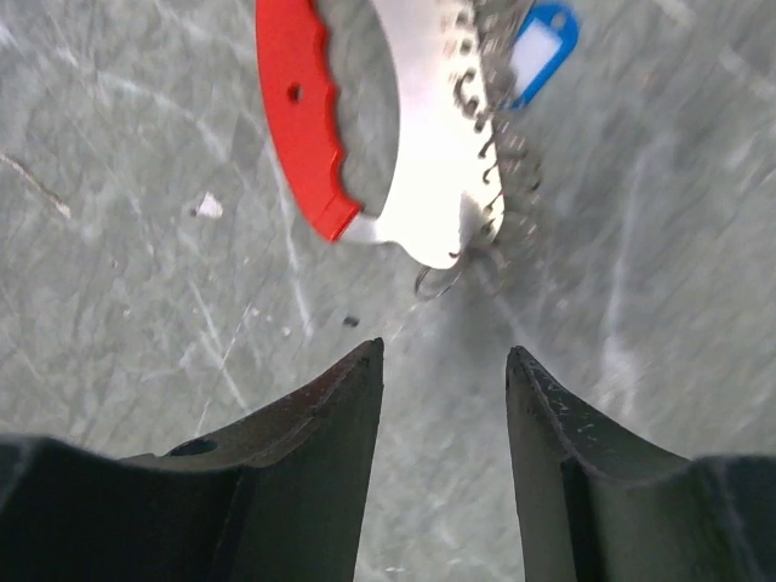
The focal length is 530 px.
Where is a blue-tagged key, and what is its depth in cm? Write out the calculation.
Pixel: (543, 41)
Edges: (514, 40), (557, 68)
Apparent size = √((557 - 514)² + (68 - 40)²) = 51 px
Physical size ≈ 1.9 cm
Depth = focal length · physical size / apparent size = 530 · 1.9 / 51 = 19.7 cm
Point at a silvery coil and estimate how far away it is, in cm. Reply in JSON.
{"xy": [486, 107], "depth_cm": 20.2}
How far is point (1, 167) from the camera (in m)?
0.23
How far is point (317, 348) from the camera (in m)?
0.23
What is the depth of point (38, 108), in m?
0.22
